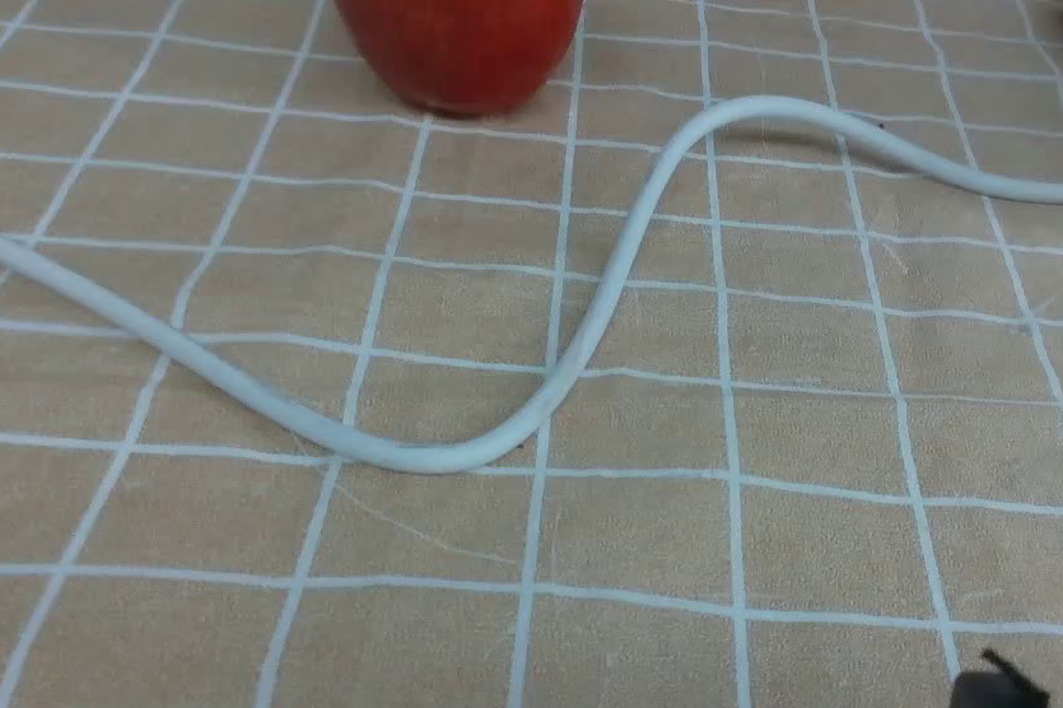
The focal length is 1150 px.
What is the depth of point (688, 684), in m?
0.246
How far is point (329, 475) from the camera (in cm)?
27.3
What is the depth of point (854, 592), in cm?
27.0
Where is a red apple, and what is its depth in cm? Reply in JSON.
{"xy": [457, 41], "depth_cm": 36.1}
